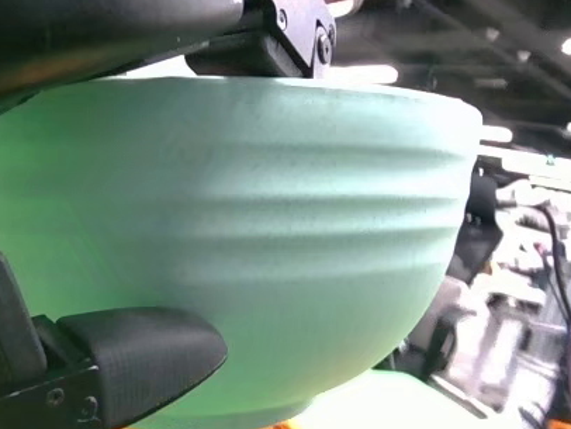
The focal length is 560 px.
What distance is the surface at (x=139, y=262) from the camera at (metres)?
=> 0.140 metres
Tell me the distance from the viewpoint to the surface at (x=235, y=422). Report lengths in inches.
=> 7.3 inches
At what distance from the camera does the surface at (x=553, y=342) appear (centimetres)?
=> 261.1 centimetres
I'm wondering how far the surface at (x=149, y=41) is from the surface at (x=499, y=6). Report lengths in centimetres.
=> 502.0 centimetres
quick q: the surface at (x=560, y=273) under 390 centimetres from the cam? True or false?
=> True
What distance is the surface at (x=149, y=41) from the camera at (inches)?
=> 3.5 inches
